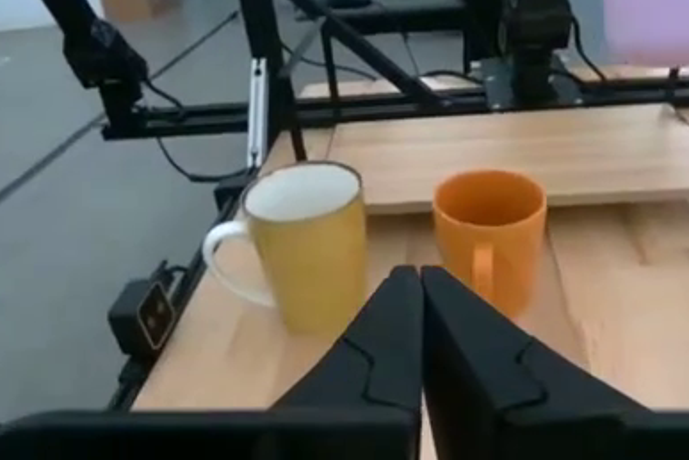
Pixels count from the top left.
Operator: How far from the camera would you say the mug near (301, 204) is?
[a] 11.9 cm
[b] 45.6 cm
[c] 23.3 cm
[d] 89.1 cm
Robot: [b] 45.6 cm
Operator: Judging by the image, how wide do you think the mug near (301, 204) is?
[a] 6.2 cm
[b] 11.7 cm
Robot: [b] 11.7 cm
Operator: Measure how far the mug near (301, 204) and the handle near (235, 229) are from each other.
[a] 21.4 cm
[b] 5.4 cm
[c] 8.5 cm
[d] 13.5 cm
Robot: [b] 5.4 cm
Operator: distance from camera to the handle near (235, 229)?
[a] 44.0 cm
[b] 28.2 cm
Robot: [a] 44.0 cm
